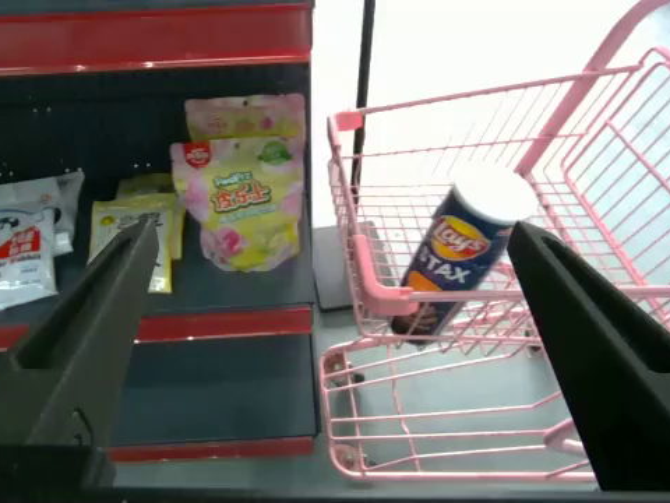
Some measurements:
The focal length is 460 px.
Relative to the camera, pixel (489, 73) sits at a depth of 219.4 cm.
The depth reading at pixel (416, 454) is 101.9 cm.
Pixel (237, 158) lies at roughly 59.0 cm from the camera.
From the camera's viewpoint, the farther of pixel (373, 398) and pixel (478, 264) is pixel (373, 398).
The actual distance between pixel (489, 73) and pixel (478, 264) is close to 205.7 cm.
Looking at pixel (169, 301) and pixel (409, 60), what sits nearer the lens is pixel (169, 301).
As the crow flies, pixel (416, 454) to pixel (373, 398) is 14.8 cm.
